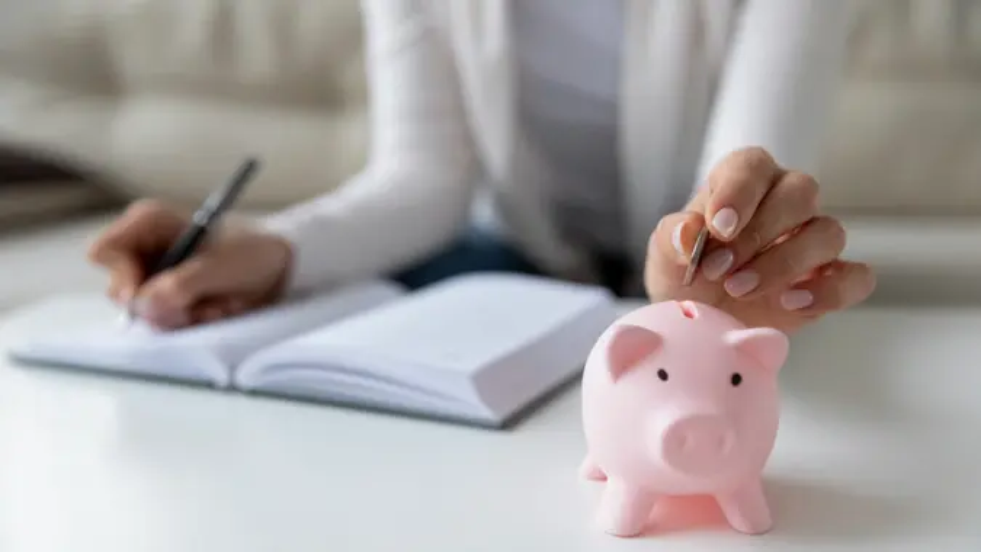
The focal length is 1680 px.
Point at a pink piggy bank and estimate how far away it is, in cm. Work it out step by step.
Location: (682, 414)
Opposite edges: (641, 530), (705, 307)
Apparent span = sqrt((705 - 641)^2 + (530 - 307)^2) = 232 px
Physical span ≈ 9.0 cm
Depth = focal length * physical span / apparent span = 1680 * 9.0 / 232 = 65.2 cm
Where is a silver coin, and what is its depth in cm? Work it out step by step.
Location: (695, 256)
Opposite edges: (686, 285), (705, 227)
Apparent span = sqrt((705 - 686)^2 + (285 - 227)^2) = 61 px
Physical span ≈ 2.5 cm
Depth = focal length * physical span / apparent span = 1680 * 2.5 / 61 = 68.9 cm
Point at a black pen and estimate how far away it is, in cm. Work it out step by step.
Location: (202, 222)
Opposite edges: (127, 317), (256, 160)
Apparent span = sqrt((256 - 127)^2 + (317 - 160)^2) = 203 px
Physical span ≈ 11.3 cm
Depth = focal length * physical span / apparent span = 1680 * 11.3 / 203 = 93.5 cm
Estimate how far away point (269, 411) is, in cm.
81.4
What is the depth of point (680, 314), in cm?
66.3
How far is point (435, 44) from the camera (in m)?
1.12
